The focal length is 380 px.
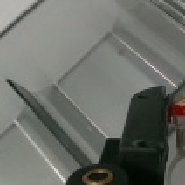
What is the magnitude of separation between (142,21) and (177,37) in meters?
0.022

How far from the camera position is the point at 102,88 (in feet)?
0.580

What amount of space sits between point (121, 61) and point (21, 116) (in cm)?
5.3

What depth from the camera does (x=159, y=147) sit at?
0.072 meters

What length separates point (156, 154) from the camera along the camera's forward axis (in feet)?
0.236

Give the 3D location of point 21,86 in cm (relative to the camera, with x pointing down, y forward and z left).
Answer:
(-0.3, 17.5, 3.0)

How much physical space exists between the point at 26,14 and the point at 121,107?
0.055 m

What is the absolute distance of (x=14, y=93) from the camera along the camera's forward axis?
17.6 cm

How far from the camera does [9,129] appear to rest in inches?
7.40

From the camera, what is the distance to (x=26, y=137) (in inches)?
7.18

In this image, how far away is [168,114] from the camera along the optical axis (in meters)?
0.089

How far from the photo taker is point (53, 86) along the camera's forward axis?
18.7cm

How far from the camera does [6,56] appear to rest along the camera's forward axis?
0.158 metres

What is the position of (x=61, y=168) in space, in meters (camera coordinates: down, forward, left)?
(0.033, 0.169, 0.012)

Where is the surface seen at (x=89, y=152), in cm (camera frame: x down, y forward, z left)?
(2.6, 16.7, 0.0)
